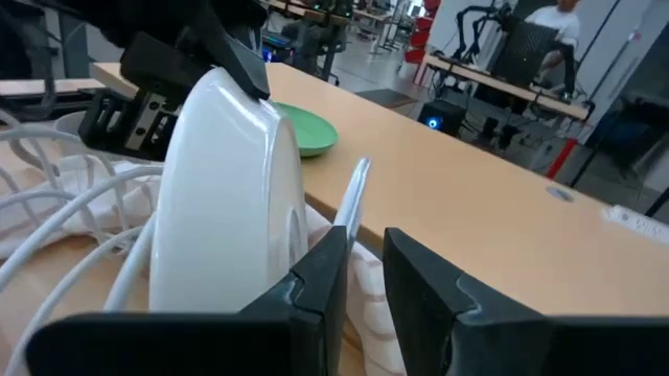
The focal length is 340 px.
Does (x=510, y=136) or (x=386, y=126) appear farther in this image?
(x=510, y=136)

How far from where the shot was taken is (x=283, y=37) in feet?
9.62

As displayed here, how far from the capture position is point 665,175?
3214 mm

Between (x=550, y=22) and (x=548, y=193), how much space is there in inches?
90.76

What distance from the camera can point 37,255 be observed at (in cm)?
33.3

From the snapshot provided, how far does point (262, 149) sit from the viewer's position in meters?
0.13

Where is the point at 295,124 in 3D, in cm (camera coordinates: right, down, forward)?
(-8.6, -14.2, 79.6)

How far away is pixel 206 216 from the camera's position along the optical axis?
0.11 meters

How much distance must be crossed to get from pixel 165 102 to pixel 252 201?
146 mm

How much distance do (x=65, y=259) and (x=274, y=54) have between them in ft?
8.99

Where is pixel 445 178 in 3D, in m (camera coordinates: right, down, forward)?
(0.271, -0.018, 0.811)

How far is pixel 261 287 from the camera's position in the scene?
0.354ft

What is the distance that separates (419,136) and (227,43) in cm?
93.0

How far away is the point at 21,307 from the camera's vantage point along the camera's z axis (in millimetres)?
289

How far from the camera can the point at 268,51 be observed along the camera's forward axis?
280.0cm

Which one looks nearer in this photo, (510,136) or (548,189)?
(548,189)

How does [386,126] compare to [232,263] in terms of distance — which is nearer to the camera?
[232,263]
